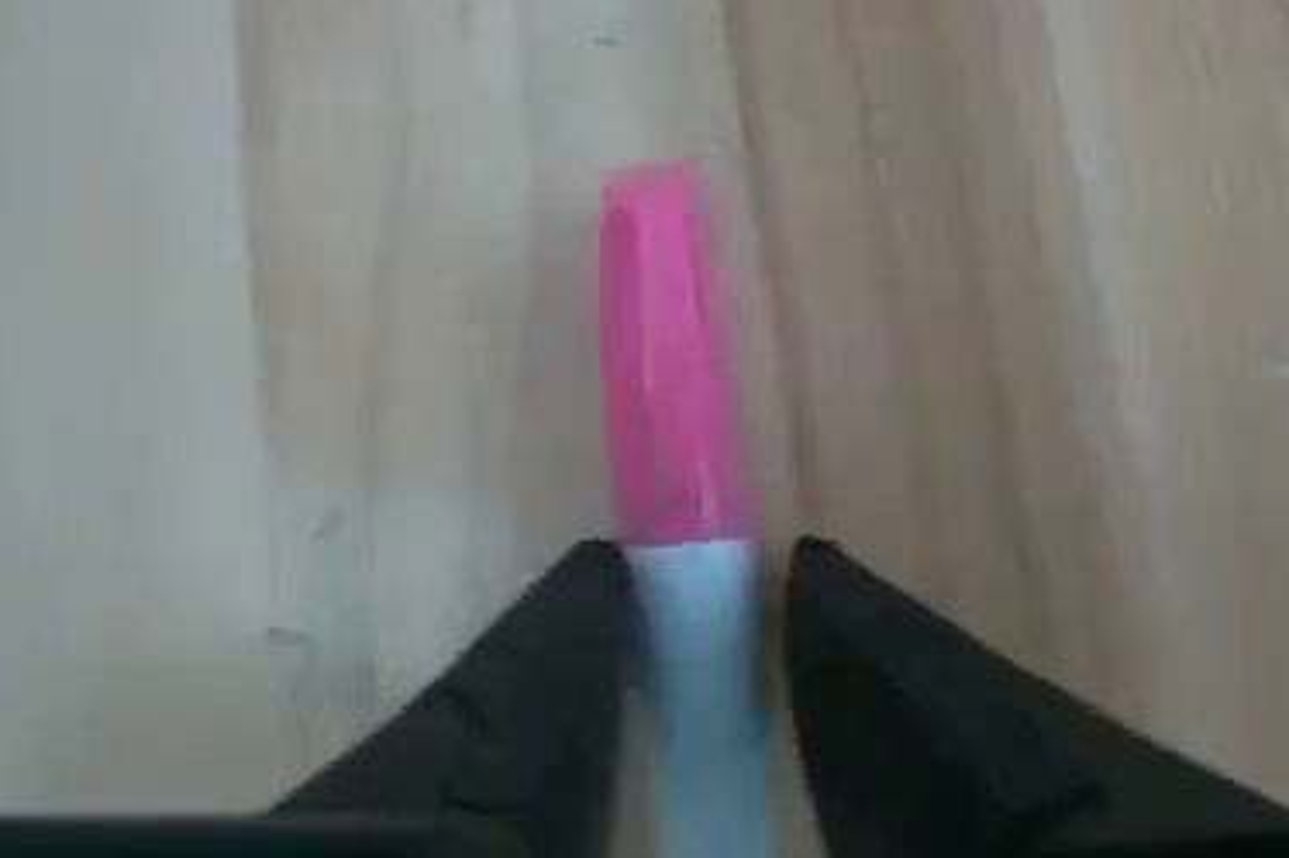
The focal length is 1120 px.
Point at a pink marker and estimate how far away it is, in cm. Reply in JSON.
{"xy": [663, 339], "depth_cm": 10.6}
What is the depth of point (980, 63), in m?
0.118
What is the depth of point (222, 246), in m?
0.121
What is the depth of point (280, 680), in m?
0.114
